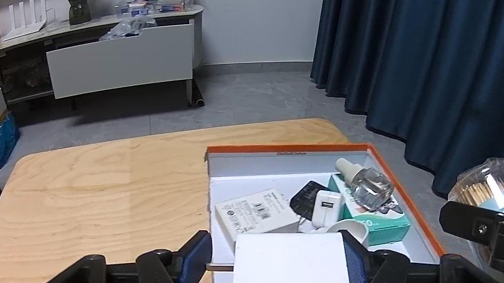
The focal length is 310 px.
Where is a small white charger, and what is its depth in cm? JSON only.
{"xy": [326, 207], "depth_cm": 30.9}
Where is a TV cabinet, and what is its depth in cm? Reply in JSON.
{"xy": [118, 59], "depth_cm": 100.0}
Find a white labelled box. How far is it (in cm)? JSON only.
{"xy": [256, 215], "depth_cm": 31.5}
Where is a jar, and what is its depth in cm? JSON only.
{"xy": [488, 186], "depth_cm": 14.2}
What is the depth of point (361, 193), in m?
0.335
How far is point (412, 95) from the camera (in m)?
1.167
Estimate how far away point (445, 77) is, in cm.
93.9
